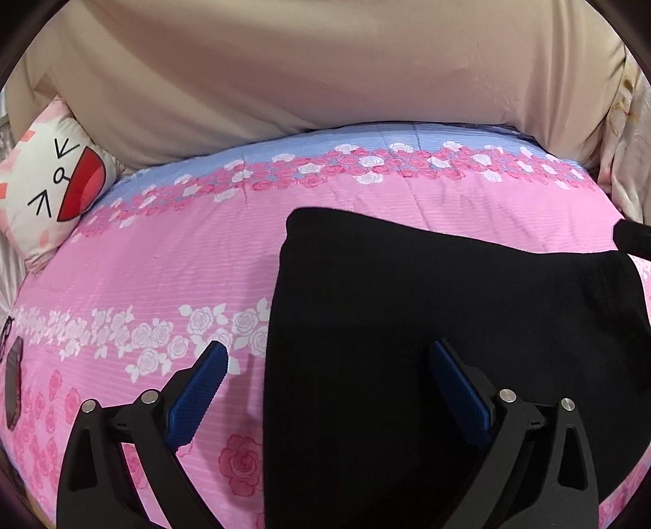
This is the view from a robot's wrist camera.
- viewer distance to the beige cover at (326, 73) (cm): 29
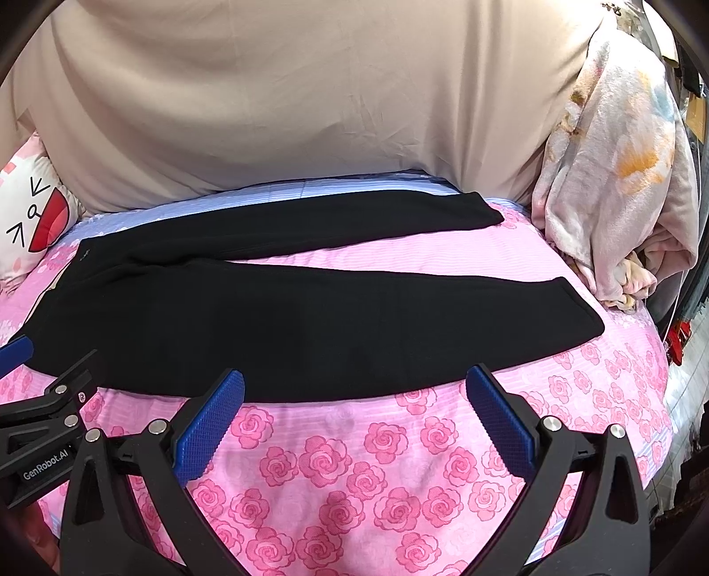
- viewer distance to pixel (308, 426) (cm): 21
